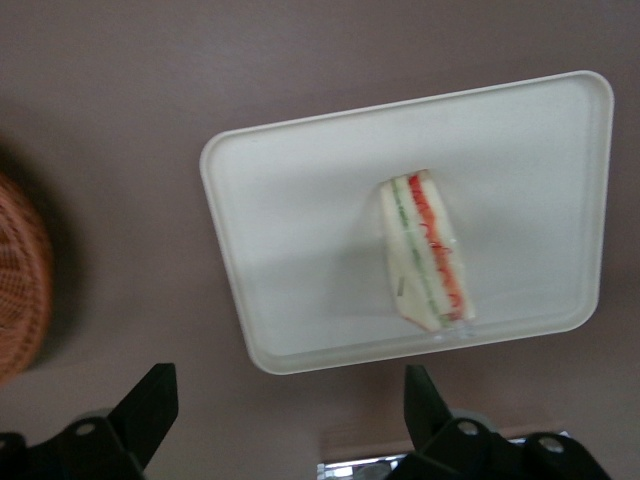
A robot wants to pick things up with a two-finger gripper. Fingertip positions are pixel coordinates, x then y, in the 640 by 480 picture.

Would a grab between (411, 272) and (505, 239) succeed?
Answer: No

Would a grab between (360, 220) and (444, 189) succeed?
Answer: No

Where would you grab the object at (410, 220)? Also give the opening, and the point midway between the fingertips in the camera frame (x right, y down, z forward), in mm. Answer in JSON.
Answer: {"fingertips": [[389, 288], [486, 280]], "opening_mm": 83, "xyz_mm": [98, 33, 328]}

